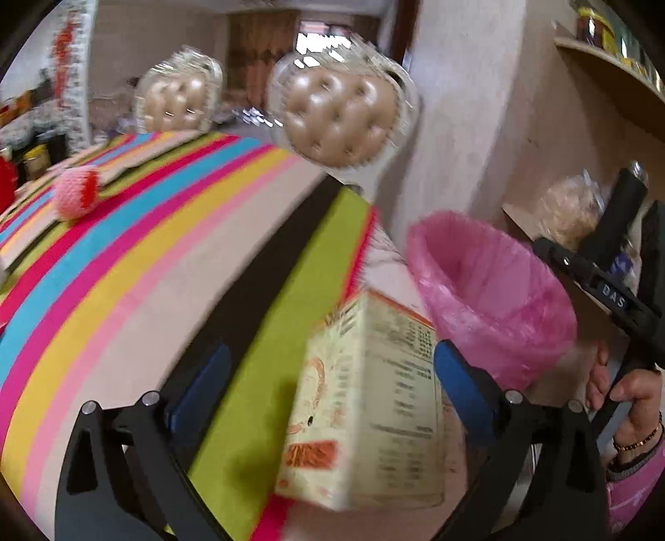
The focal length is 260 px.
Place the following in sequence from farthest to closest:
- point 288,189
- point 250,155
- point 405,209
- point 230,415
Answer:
point 405,209 > point 250,155 > point 288,189 > point 230,415

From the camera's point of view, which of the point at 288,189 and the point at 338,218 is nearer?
the point at 338,218

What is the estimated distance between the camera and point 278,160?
16.27 inches

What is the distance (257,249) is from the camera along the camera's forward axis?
0.755 feet

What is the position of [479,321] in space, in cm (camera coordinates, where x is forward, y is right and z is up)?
(17.1, 11.3, -3.7)

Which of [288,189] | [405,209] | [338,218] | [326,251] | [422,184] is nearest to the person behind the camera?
[326,251]

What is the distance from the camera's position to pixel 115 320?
14.5cm

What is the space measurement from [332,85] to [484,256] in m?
0.769

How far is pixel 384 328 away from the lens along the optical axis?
10.8 cm

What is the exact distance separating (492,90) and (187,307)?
57.5 cm

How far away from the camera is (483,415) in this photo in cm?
6.4

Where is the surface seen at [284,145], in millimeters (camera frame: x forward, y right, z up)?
(870, -179, 480)

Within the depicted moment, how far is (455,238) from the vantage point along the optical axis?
13.01 inches

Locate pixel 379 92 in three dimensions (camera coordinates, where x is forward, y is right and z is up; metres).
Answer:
(0.715, 0.163, 0.627)

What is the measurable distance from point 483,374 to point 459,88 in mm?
678

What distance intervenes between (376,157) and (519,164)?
0.586 meters

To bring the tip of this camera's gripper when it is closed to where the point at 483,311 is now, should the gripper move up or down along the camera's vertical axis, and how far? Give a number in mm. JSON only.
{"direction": "down", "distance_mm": 27}

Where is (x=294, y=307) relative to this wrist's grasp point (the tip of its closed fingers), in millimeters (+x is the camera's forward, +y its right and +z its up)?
(56, -28, 10)

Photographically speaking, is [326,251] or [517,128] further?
[517,128]

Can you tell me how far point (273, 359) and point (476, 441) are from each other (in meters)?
0.125

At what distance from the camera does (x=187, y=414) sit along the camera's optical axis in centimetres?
6.5

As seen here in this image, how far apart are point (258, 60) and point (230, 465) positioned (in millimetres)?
5813

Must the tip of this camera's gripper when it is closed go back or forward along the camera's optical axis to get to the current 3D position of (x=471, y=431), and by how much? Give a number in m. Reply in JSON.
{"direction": "back", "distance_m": 0.063}

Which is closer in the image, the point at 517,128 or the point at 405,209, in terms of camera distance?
the point at 517,128

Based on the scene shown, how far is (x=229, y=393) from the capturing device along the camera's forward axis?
0.428 ft

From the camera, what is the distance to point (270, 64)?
373.1 centimetres

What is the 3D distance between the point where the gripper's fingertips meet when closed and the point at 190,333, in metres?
0.101
